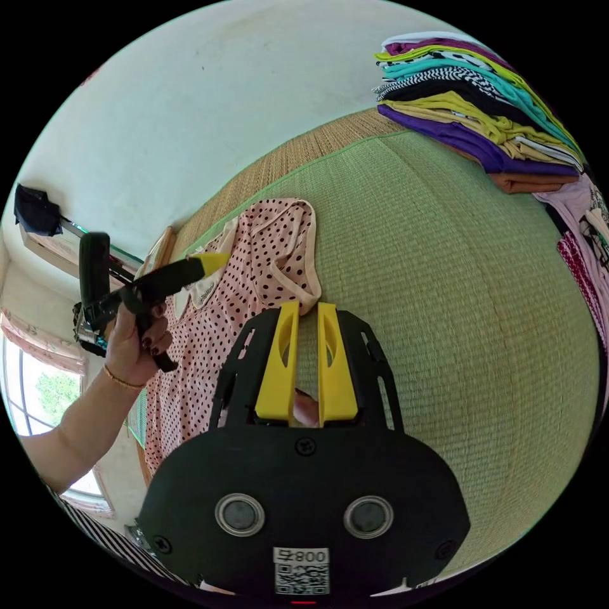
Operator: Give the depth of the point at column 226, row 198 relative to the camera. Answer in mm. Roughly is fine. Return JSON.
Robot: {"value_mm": 545}
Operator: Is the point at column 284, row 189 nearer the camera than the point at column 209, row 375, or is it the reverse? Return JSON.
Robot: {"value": "point at column 209, row 375"}
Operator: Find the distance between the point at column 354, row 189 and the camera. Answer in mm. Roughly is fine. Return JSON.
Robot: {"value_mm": 258}
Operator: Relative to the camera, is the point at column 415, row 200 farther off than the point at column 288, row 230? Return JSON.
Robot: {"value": false}
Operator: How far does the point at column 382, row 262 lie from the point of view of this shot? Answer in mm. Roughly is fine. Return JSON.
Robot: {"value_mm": 201}
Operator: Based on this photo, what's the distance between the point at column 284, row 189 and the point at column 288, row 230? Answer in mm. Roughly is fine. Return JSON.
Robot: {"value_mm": 157}
